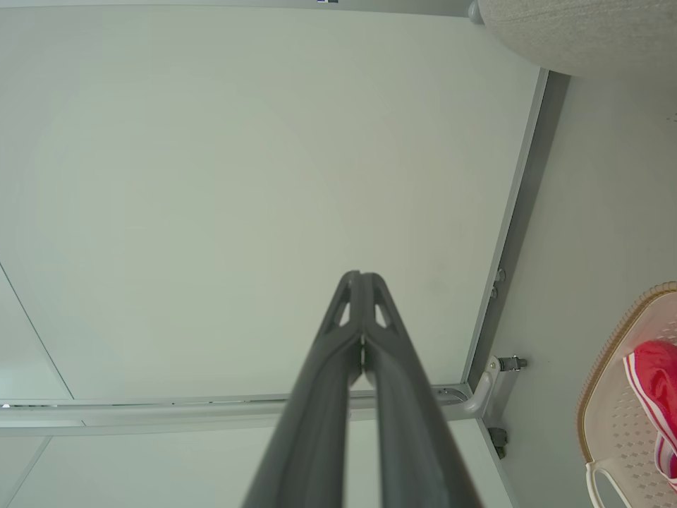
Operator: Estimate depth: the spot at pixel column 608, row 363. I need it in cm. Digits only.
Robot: 41.0
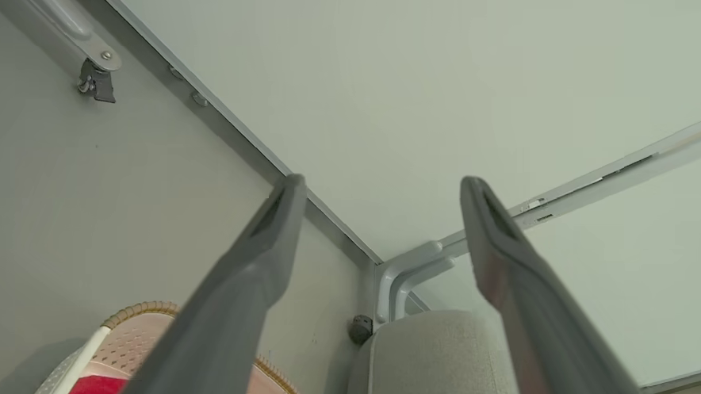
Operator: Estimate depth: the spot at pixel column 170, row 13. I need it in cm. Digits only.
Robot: 64.5
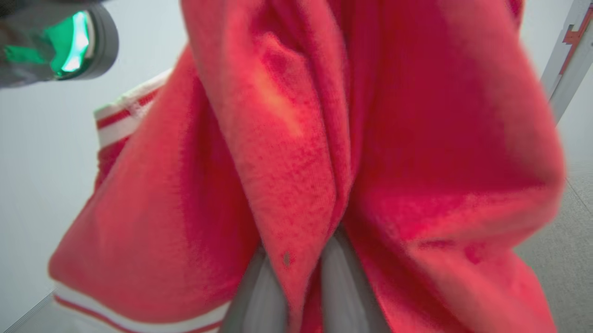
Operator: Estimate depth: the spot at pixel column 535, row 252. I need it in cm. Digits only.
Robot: 29.0
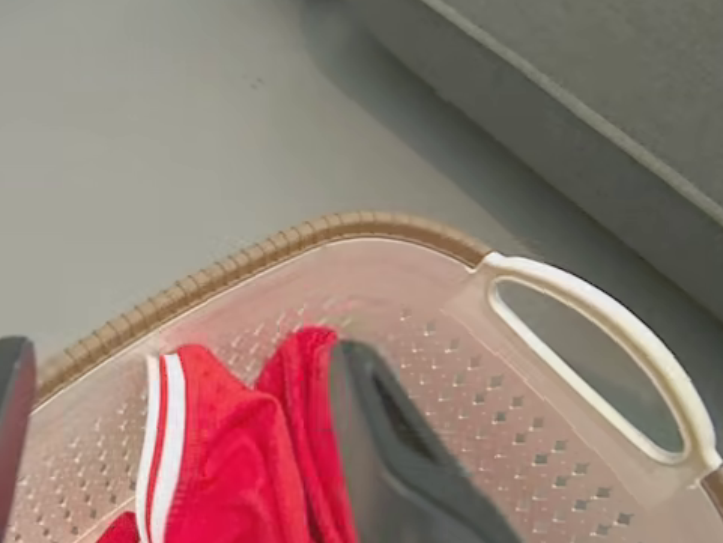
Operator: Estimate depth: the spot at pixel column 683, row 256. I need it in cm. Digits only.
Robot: 48.6
